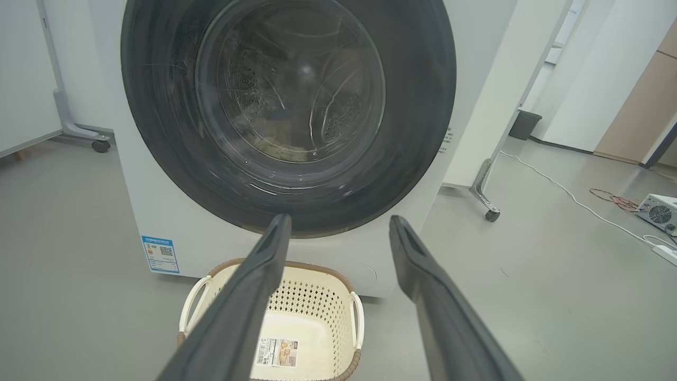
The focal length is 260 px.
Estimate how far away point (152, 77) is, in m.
0.359
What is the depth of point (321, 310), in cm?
57.4
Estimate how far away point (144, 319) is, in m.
0.523
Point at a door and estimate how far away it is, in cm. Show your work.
Location: (418, 106)
Opposite edges: (134, 119), (449, 119)
Span in pixels = 449 - 134 = 315 px
Actual span ~ 46.4 cm
Depth = focal length * actual span / span in pixels = 260 * 46.4 / 315 = 38.3 cm
